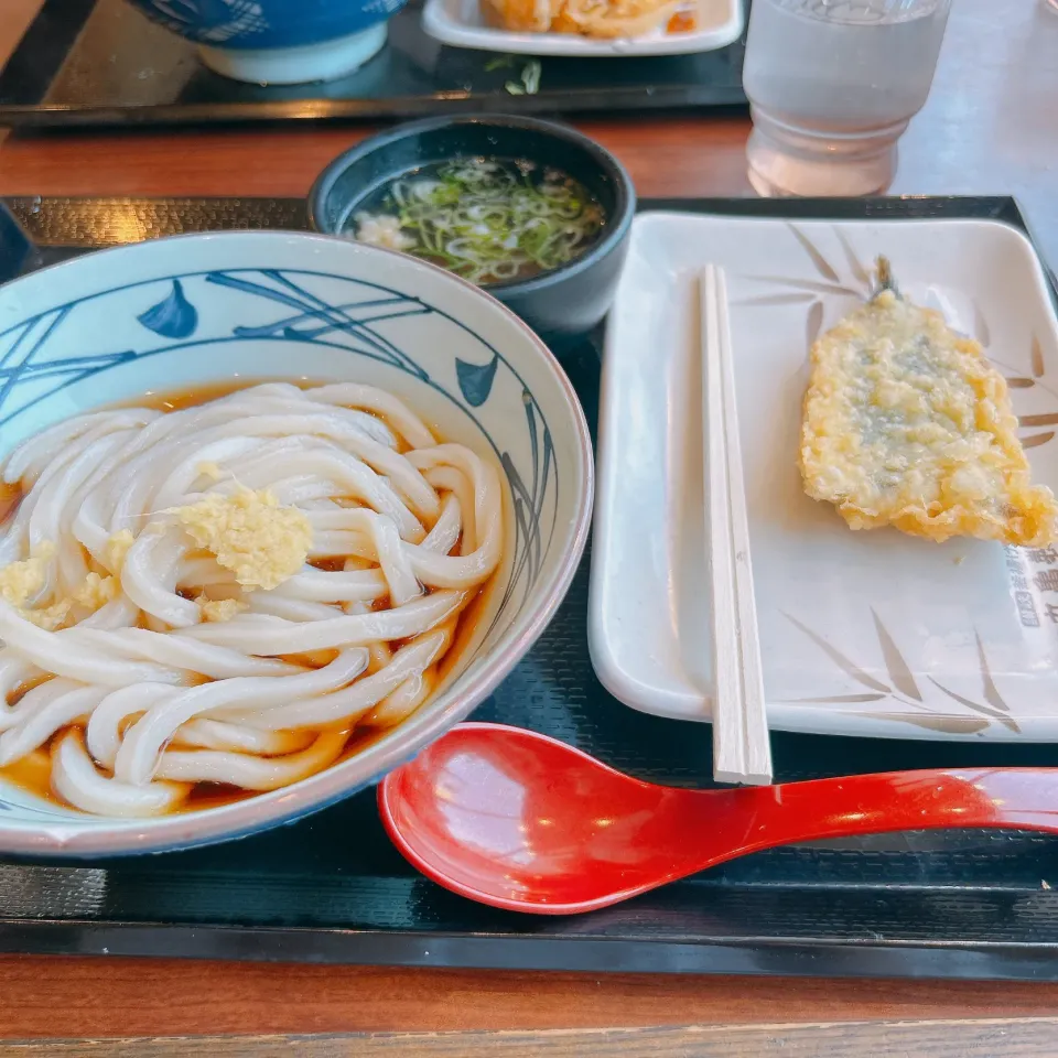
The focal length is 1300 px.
How long do you think the grated ginger at (250, 536) is, in centimeters? Spell it out.
Four centimetres.
How long is the small dark blue bowl at (500, 139), measured along its longest visible side, in centimeters? Spell it out.
Ten centimetres.
What is the distance between the camera and the wooden disposable chopsticks, in centimeters? Spell it out.
Thirty-nine centimetres.
Say the depth of the small dark blue bowl at (500, 139). Use centimeters. Spell it out.
Forty-nine centimetres.
How far away does the grated ginger at (250, 536) sit from the point where this was shot, in centimeters? Spell it out.
Thirty-five centimetres.
